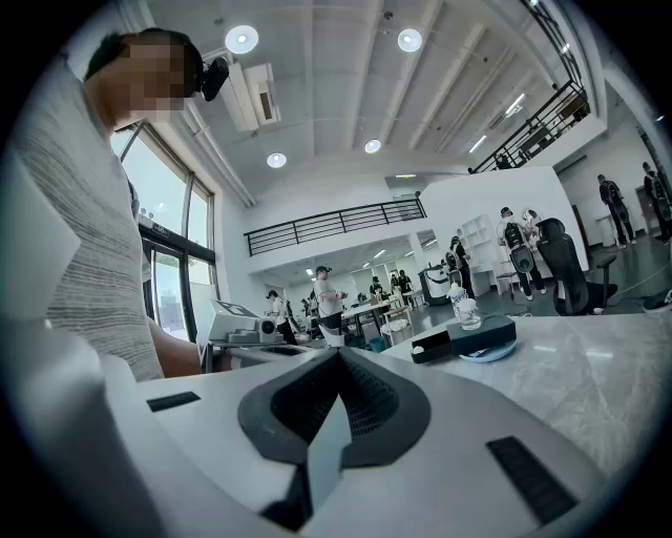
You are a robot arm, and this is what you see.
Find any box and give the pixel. (479, 335)
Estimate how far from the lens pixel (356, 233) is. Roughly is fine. ~4.7 m
